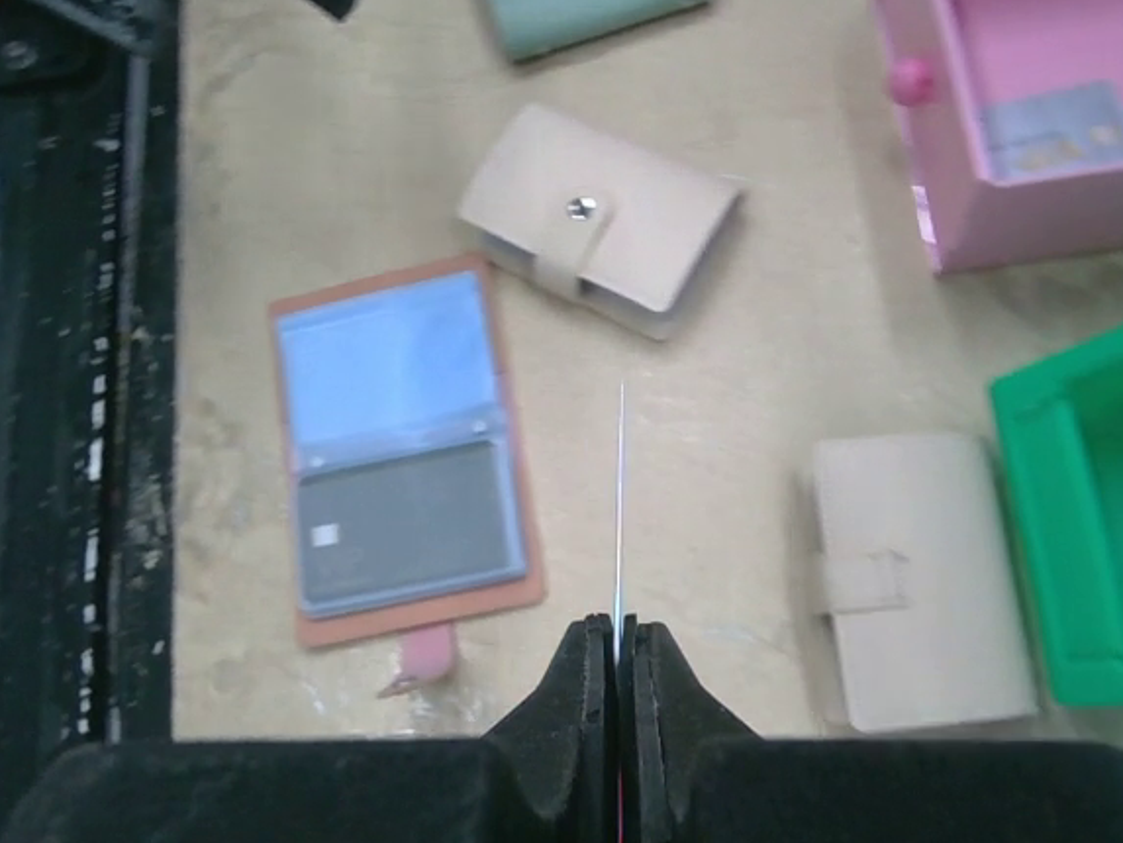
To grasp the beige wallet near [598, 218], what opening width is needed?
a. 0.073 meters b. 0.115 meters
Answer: a.
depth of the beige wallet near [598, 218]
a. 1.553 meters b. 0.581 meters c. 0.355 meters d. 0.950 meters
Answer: c.
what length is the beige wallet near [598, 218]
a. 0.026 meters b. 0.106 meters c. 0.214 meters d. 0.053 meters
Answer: b.
